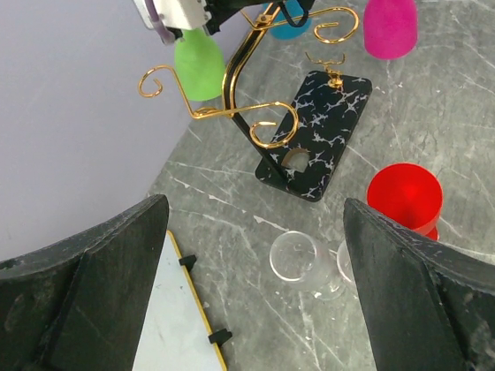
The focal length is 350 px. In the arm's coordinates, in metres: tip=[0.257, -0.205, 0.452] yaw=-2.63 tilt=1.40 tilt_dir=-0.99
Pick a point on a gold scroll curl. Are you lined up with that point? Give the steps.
Gold scroll curl: pixel (204, 112)
Where the gripper would land if lowered straight down: (376, 311)
Gap right in the picture ≈ -0.144 m
Gap up in the picture ≈ 0.203 m
Picture right, in the arm's axes = (cos(yaw), sin(yaw)) = (cos(-2.63), sin(-2.63)) = (-0.872, -0.490)
Picture up, in the arm's axes = (-sin(yaw), cos(yaw)) = (0.490, -0.872)
Move = gap right · picture right + gap up · picture up = -0.144 · (-0.872, -0.490) + 0.203 · (0.490, -0.872) = (0.225, -0.106) m
Target = tip + move = (0.257, -0.205) + (0.225, -0.106) = (0.482, -0.311) m
Length of the move = √(0.225² + (-0.106)²) = 0.249 m
Lined up (within 0.02 m)? 0.249 ≥ 0.02, so no
